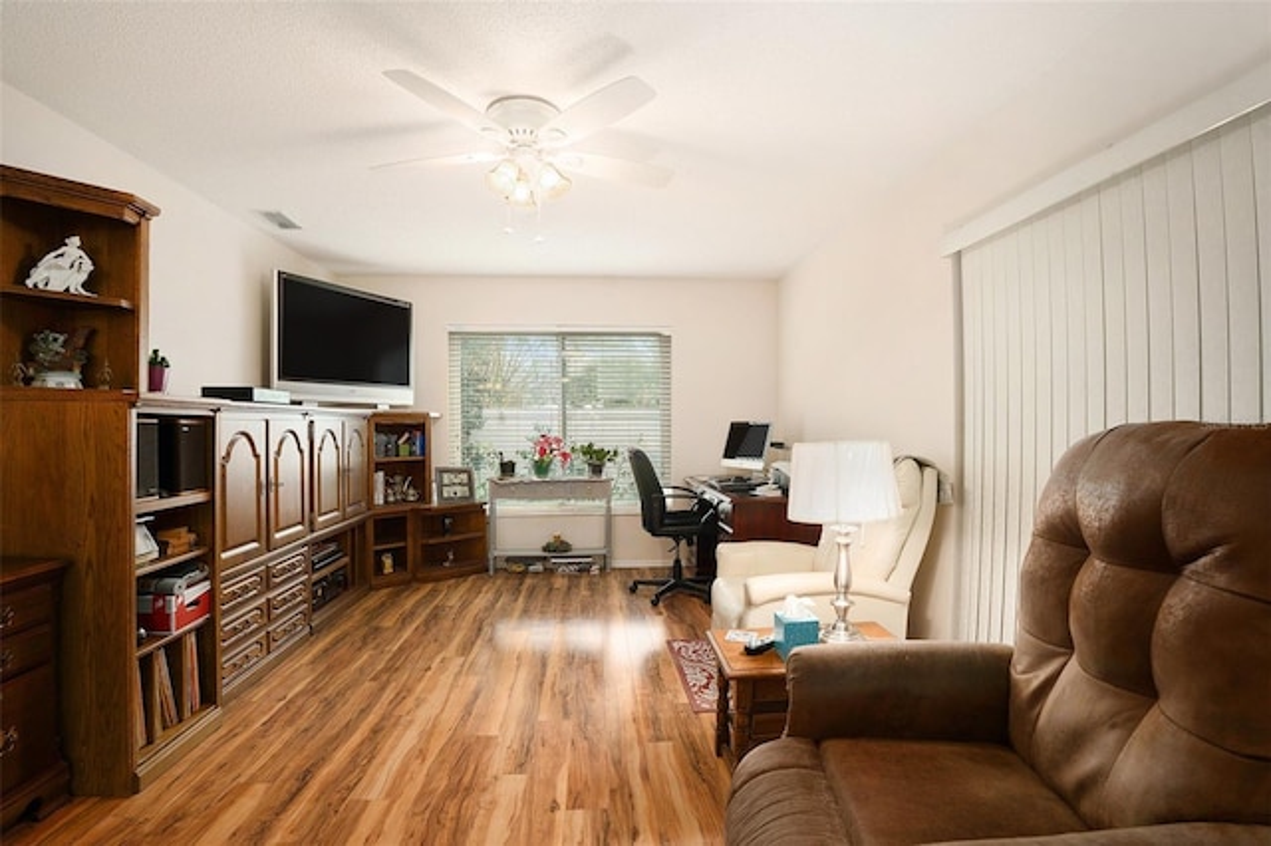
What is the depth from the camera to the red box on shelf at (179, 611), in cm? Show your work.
Edge pixels: (137, 618), (211, 602)
True span across the view ≈ 27.4 cm
Apparent span = √((211 - 137)² + (618 - 602)²) = 76 px
Focal length ≈ 640 px
Depth = focal length × true span / apparent span = 640 × 27.4 / 76 = 230.7 cm
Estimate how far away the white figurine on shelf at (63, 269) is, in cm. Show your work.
Edge pixels: (30, 269), (94, 269)
True span across the view ≈ 21.6 cm
Apparent span = 94 - 30 = 64 px
Depth = focal length × true span / apparent span = 640 × 21.6 / 64 = 216.0 cm
